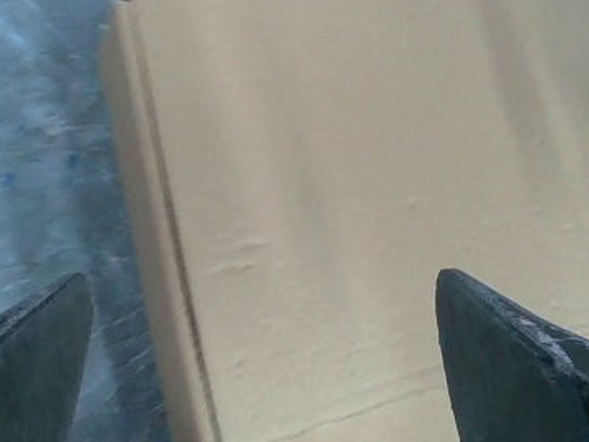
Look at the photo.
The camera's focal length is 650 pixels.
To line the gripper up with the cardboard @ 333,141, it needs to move 0.031 m to the right.
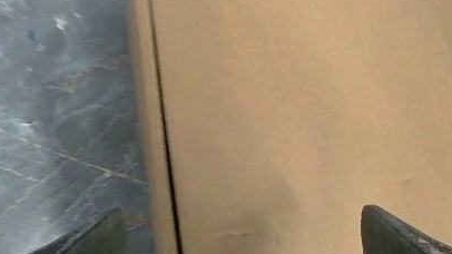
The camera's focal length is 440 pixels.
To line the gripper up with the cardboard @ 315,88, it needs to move 0.033 m to the right.
